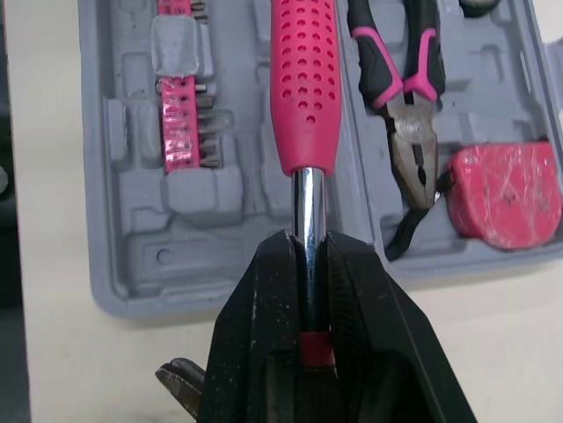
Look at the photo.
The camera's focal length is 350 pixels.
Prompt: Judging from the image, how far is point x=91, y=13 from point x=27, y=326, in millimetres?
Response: From point x=91, y=13 to point x=27, y=326 it is 148 millimetres.

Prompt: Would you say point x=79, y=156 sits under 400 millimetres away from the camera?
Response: yes

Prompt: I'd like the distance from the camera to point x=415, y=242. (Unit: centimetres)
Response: The estimated depth of point x=415, y=242 from the camera is 17.9 centimetres.

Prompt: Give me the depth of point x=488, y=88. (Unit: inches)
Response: Point x=488, y=88 sits 7.7 inches from the camera.

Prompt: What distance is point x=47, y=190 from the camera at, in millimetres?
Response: In this image, the depth of point x=47, y=190 is roughly 163 millimetres.

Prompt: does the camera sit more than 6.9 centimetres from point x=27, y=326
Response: yes

